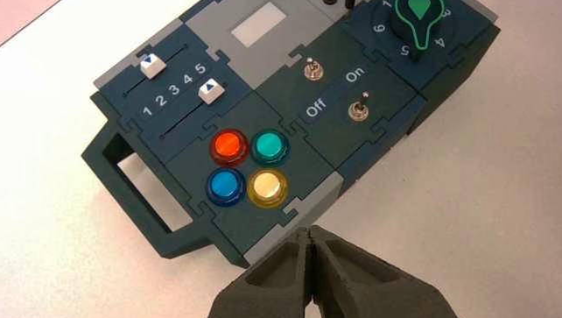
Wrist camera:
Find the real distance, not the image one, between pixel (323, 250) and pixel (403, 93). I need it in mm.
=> roughly 246 millimetres
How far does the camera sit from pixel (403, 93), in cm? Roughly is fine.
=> roughly 32 centimetres
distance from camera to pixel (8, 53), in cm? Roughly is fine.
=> roughly 47 centimetres
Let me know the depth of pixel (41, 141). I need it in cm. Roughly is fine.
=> roughly 42 centimetres
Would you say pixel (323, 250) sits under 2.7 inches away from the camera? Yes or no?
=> no
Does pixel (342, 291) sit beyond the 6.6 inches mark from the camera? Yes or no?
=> no
